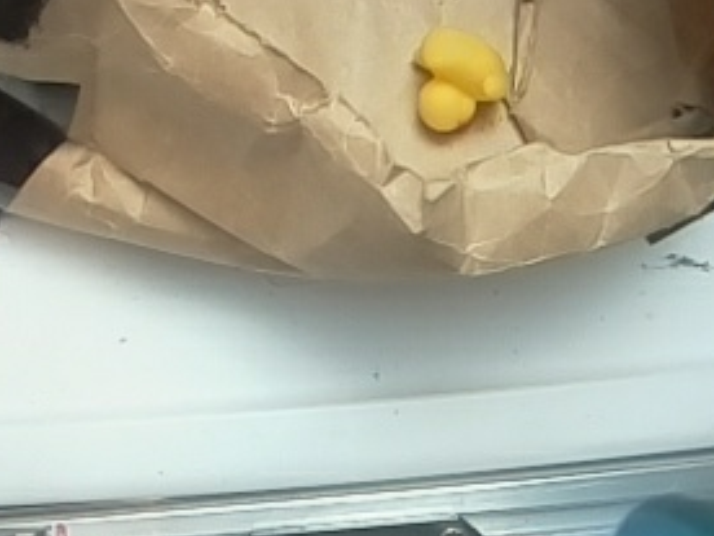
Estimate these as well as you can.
Give me the range from the camera to the yellow duck seen at (466, 71). A rough figure will do. Answer: Around 27 cm.
Confirm or deny: the yellow duck seen at (466, 71) is wider than 6.1 cm. (yes/no) Answer: No.
